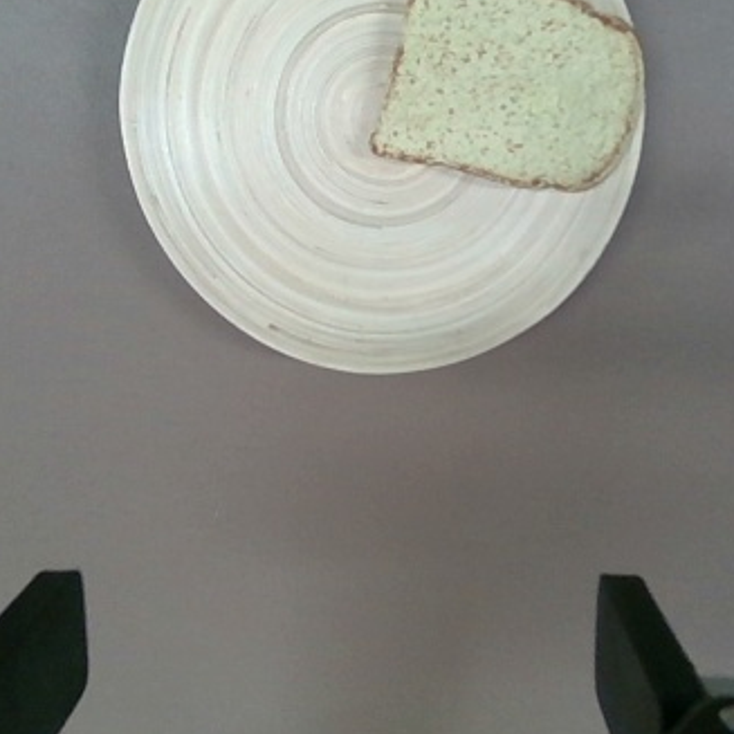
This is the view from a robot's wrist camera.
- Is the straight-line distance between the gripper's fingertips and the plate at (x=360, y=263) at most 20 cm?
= no
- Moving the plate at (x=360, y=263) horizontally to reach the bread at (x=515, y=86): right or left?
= right
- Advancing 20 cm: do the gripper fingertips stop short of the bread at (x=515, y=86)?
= yes
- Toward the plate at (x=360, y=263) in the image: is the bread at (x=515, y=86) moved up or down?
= down
